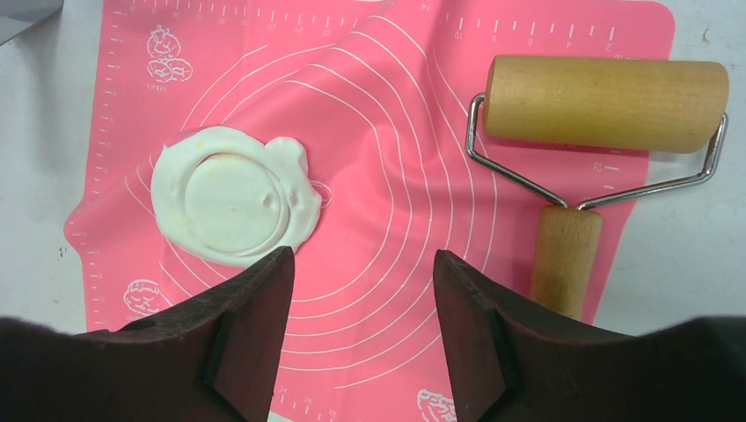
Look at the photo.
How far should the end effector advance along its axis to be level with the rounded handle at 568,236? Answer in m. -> 0.025 metres.
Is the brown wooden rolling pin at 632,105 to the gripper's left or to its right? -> Right.
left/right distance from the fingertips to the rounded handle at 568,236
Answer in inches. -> Right 3.9 inches.
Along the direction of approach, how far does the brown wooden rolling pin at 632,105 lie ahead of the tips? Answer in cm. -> 5.5 centimetres.
